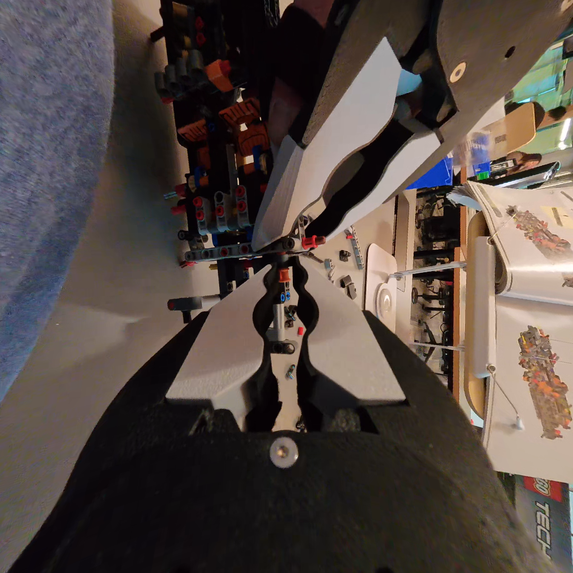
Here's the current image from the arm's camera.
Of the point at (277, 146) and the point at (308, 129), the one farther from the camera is the point at (277, 146).
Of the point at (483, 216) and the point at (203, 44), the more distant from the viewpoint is the point at (483, 216).
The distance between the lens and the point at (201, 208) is 6 inches.
